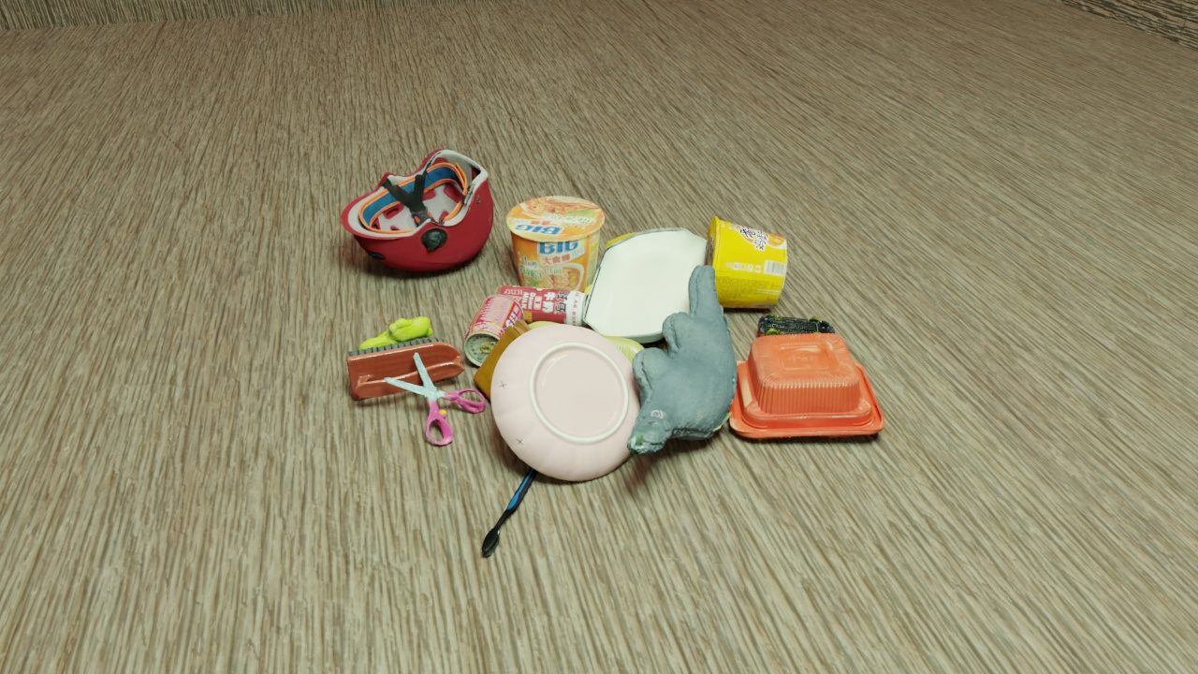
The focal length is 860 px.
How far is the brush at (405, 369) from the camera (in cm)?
111.5
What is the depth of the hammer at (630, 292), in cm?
132.5
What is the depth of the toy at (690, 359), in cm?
103.9
